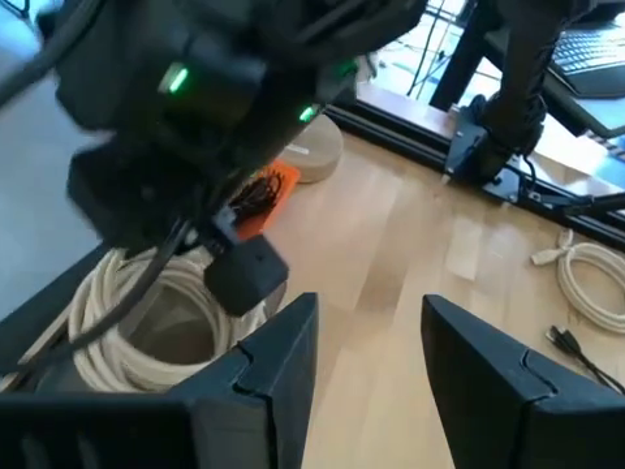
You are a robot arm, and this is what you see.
**Question:** Guess how far the spot at pixel x=560, y=93 is from the lens. A rough figure will do. Reply in plain English.
**Answer:** From the viewpoint of this photo, the spot at pixel x=560, y=93 is 0.82 metres away.

**Question:** need distance the spot at pixel x=311, y=201 to the spot at pixel x=244, y=142
A rough figure will do. Reply in plain English.
**Answer:** A string stretched from the spot at pixel x=311, y=201 to the spot at pixel x=244, y=142 would measure 0.37 metres.

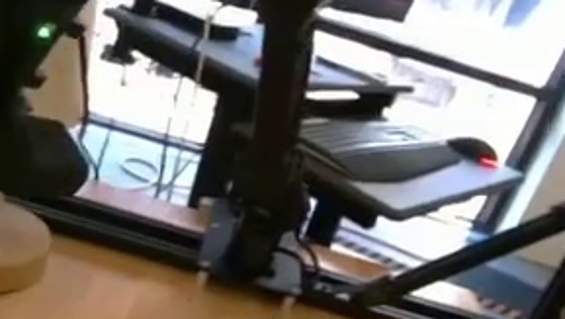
**Question:** Guess how far the spot at pixel x=274, y=181 is from the lens. A rough figure will do. Reply in plain English.
**Answer:** From the viewpoint of this photo, the spot at pixel x=274, y=181 is 0.71 metres away.

**Question:** need distance the spot at pixel x=530, y=77 to the spot at pixel x=200, y=231
A rough figure will do. Reply in plain English.
**Answer:** A string stretched from the spot at pixel x=530, y=77 to the spot at pixel x=200, y=231 would measure 3.23 metres.

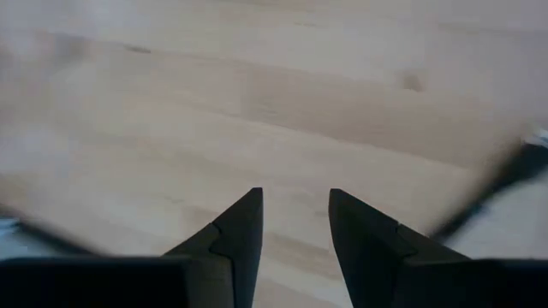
**Question:** Guess how far the spot at pixel x=40, y=26 is from the lens. A rough figure will do. Reply in plain English.
**Answer:** From the viewpoint of this photo, the spot at pixel x=40, y=26 is 0.32 metres away.

**Question:** need distance the spot at pixel x=206, y=239 to the spot at pixel x=126, y=90
A rough figure will do. Reply in plain English.
**Answer:** A string stretched from the spot at pixel x=206, y=239 to the spot at pixel x=126, y=90 would measure 0.28 metres.

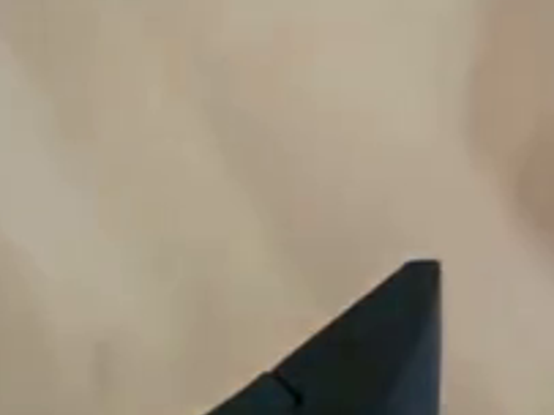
**Question:** Guess how far the spot at pixel x=105, y=96 is from the lens. A rough figure will do. Reply in plain English.
**Answer:** From the viewpoint of this photo, the spot at pixel x=105, y=96 is 0.41 metres away.

**Question:** need distance the spot at pixel x=353, y=238 to the spot at pixel x=260, y=225
A rough figure will do. Reply in plain English.
**Answer:** A string stretched from the spot at pixel x=353, y=238 to the spot at pixel x=260, y=225 would measure 0.04 metres.

